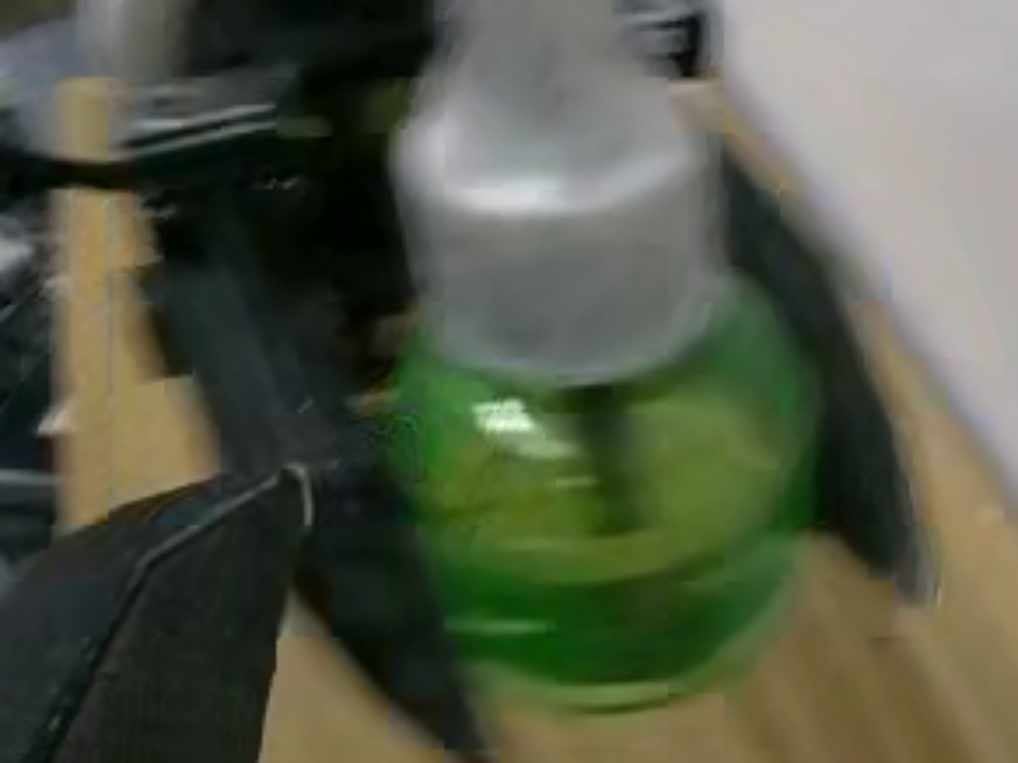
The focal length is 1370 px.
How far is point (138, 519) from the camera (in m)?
0.085
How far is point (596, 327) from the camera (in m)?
0.124
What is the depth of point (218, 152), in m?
0.155
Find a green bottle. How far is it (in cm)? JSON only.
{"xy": [603, 393], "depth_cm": 12.6}
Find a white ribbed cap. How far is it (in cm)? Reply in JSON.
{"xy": [554, 180], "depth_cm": 11.9}
